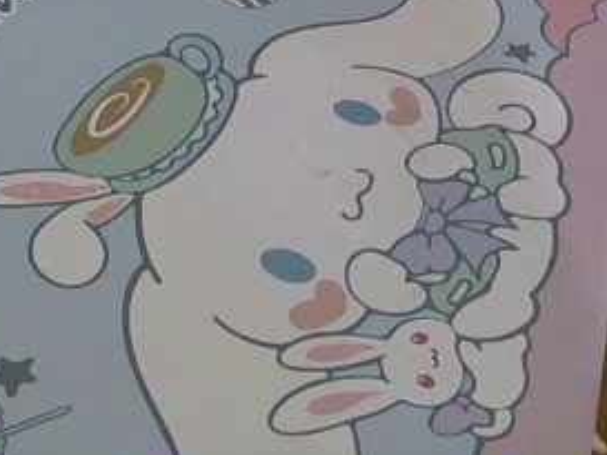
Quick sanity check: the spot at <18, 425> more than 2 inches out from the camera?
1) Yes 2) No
1
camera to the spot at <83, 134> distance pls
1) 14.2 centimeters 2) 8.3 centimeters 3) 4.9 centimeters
1
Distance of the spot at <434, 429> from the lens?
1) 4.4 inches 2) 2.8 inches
1
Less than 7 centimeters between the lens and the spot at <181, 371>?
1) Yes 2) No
2
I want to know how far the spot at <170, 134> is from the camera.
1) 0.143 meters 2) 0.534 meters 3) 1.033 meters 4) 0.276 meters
1
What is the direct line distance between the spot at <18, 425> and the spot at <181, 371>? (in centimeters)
2.1 centimeters
